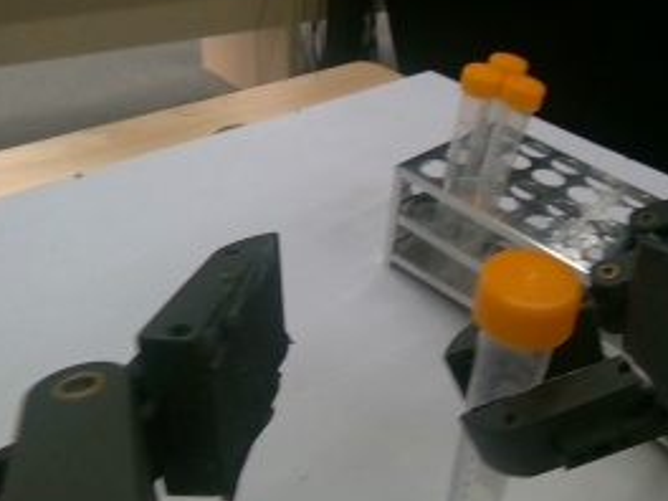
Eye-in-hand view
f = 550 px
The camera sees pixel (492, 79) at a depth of 27.9 centimetres.
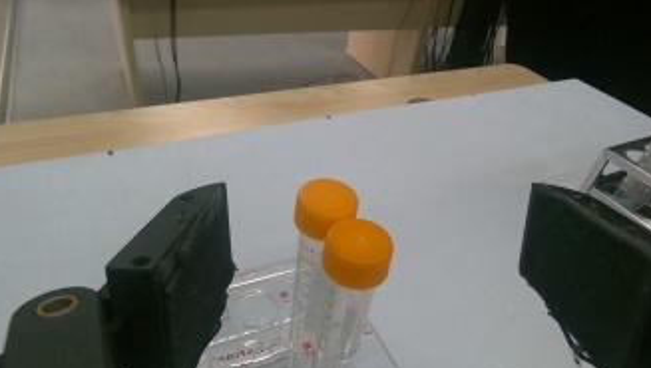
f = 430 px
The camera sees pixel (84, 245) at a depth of 26.9 centimetres.
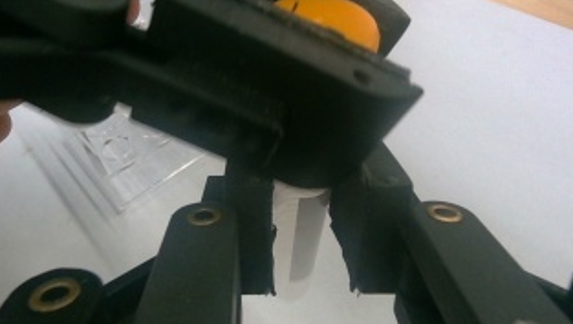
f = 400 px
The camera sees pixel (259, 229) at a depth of 9.2 centimetres.
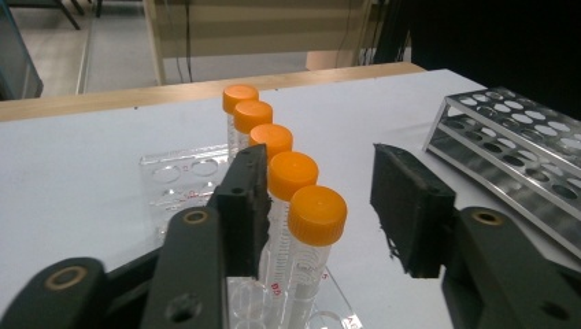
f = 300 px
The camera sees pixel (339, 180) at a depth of 30.6 centimetres.
